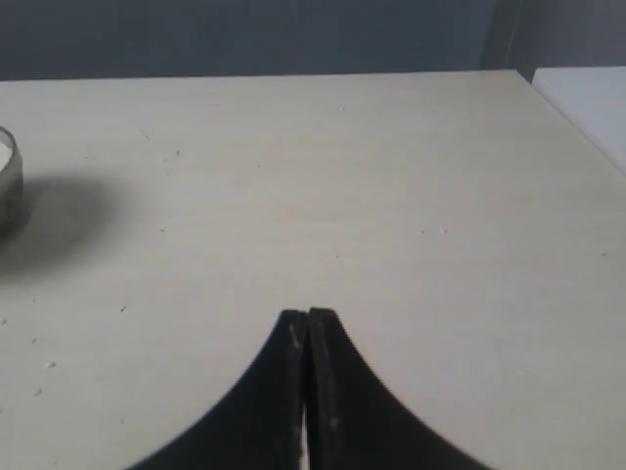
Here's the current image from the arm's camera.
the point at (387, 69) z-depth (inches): 37.6
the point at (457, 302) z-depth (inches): 13.8
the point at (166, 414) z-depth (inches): 11.2
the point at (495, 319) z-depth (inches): 13.4
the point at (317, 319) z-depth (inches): 4.3
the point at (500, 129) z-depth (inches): 21.4
